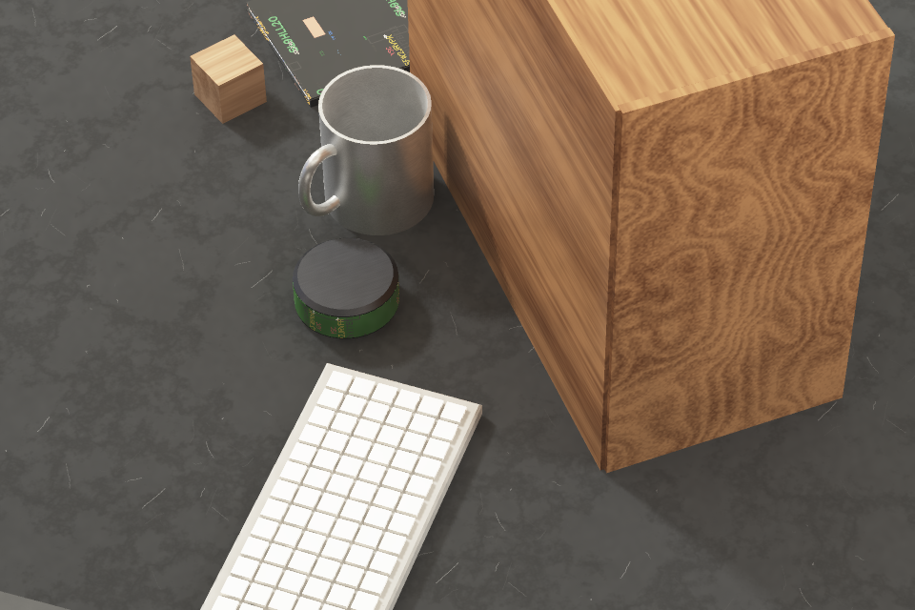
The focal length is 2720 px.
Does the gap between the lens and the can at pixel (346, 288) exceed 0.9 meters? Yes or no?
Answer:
Yes.
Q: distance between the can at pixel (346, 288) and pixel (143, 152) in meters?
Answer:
0.26 meters.
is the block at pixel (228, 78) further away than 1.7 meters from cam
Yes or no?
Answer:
Yes.
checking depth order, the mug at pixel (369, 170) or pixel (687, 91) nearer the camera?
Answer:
Pixel (687, 91).
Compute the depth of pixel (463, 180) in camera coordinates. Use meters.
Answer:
2.23 meters.
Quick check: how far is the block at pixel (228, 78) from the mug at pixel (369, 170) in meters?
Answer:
0.19 meters.
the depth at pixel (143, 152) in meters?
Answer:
2.32 meters.
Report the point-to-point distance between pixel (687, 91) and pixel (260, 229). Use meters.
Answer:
0.56 meters.
